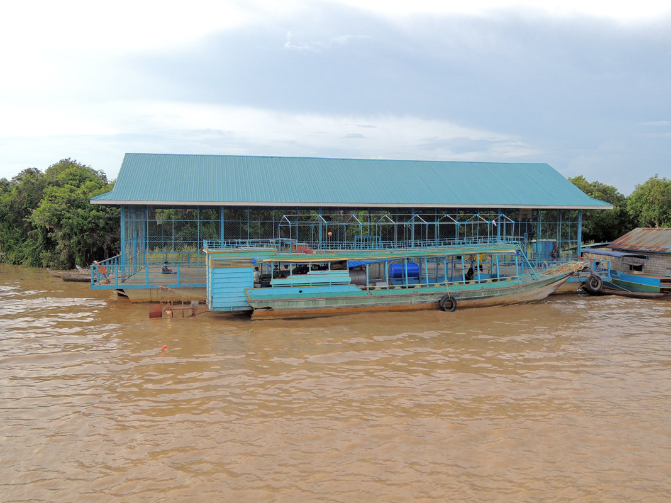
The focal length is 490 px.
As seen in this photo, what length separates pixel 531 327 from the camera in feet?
59.9

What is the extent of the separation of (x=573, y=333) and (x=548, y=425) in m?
8.30

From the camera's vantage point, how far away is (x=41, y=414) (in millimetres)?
10371

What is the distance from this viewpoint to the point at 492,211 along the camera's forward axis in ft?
96.3

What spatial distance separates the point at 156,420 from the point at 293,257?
32.3ft

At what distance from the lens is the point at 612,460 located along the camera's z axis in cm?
870

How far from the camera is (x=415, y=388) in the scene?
11887 mm

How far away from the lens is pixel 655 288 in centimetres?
2428

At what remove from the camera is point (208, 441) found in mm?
9277

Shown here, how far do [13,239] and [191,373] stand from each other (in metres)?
34.9

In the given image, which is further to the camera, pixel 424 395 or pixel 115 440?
pixel 424 395

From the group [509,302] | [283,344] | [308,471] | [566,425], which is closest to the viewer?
[308,471]

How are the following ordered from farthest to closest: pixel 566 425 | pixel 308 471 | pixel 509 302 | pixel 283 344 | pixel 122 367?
pixel 509 302 → pixel 283 344 → pixel 122 367 → pixel 566 425 → pixel 308 471

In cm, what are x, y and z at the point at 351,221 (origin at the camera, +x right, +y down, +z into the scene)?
(92, -171, 2758)

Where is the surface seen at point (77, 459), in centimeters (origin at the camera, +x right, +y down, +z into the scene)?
(-455, 368, 866)

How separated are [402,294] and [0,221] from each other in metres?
35.3

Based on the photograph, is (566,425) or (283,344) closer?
(566,425)

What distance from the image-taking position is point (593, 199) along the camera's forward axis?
89.1ft

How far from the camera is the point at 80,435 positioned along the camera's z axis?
31.2 ft

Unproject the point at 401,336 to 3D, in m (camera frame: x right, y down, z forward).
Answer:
(2.26, 2.91, 16.79)

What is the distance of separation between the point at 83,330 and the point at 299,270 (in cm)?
818

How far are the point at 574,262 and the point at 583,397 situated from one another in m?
14.7

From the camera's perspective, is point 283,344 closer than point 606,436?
No
